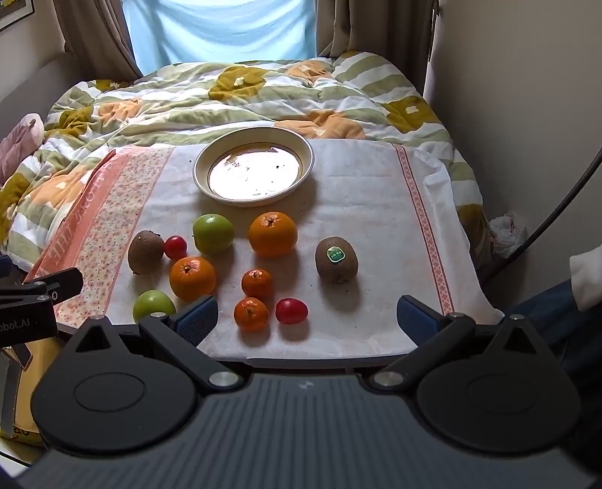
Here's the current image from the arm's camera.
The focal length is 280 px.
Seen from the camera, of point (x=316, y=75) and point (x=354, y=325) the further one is point (x=316, y=75).
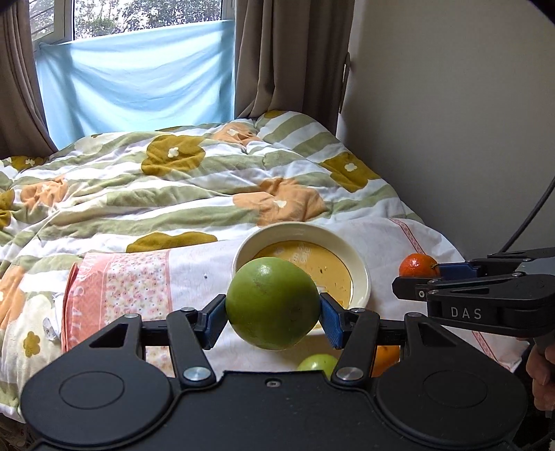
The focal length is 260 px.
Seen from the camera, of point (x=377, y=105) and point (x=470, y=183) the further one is point (x=377, y=105).
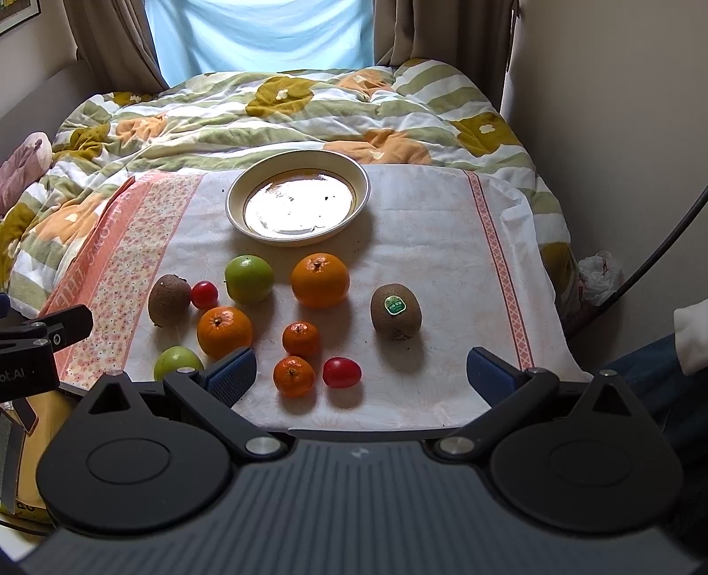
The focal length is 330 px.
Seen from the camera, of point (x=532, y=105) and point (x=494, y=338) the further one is point (x=532, y=105).
